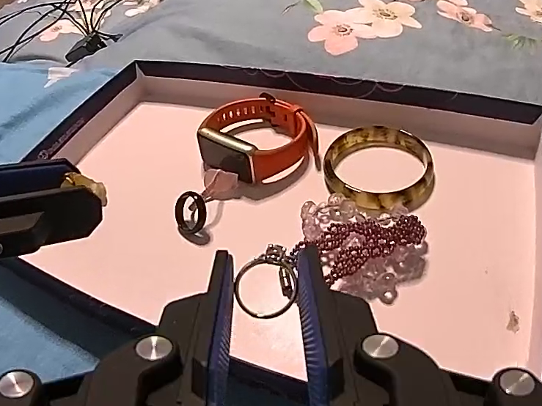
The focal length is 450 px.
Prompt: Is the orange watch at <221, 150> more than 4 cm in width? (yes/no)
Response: Yes.

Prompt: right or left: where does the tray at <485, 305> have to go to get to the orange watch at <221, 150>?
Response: left

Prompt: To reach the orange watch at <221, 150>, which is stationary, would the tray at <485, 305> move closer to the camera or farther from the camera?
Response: farther

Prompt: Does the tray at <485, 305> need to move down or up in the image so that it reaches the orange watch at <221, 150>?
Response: up

